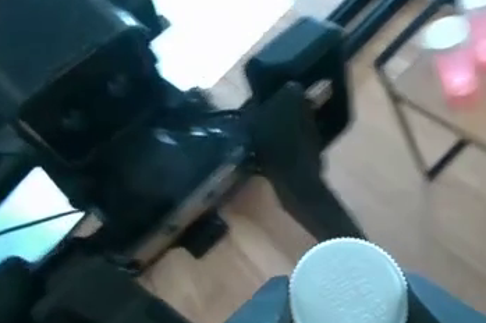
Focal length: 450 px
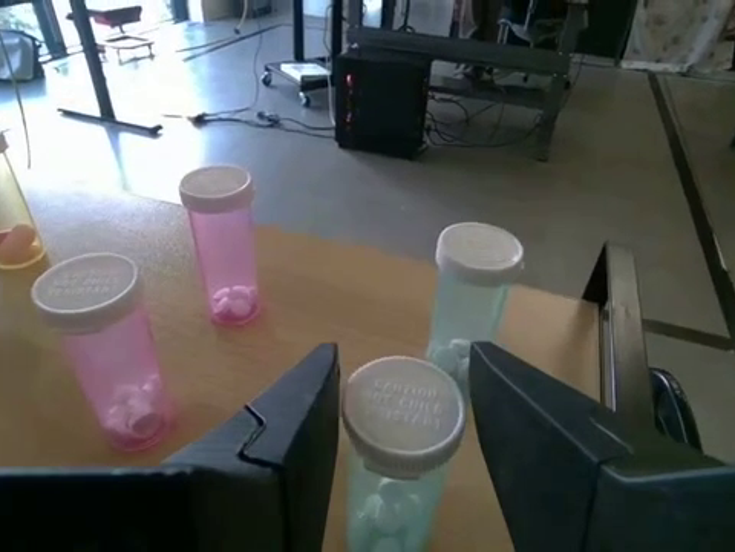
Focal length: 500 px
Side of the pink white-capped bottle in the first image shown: right.
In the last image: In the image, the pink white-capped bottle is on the left.
